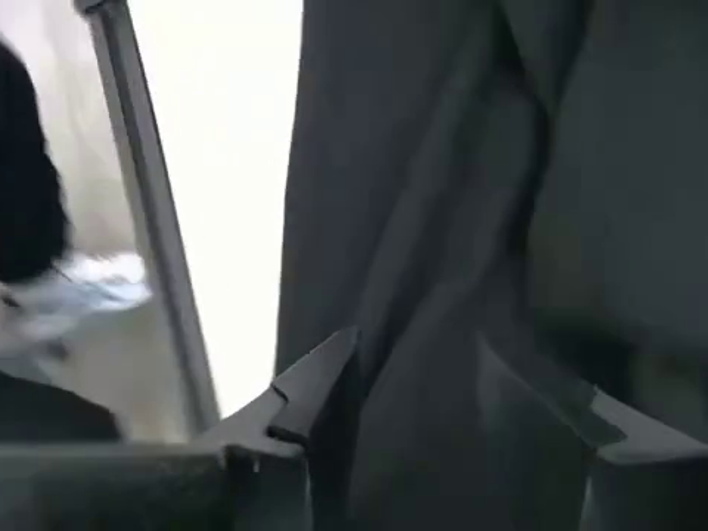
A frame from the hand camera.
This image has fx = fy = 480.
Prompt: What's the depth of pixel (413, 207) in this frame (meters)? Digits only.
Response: 0.175

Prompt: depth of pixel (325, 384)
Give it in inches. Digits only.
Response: 3.0

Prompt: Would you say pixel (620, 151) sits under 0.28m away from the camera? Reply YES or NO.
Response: YES

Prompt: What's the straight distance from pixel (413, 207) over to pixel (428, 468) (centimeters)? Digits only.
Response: 9.5

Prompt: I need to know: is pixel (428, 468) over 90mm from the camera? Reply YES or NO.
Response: YES

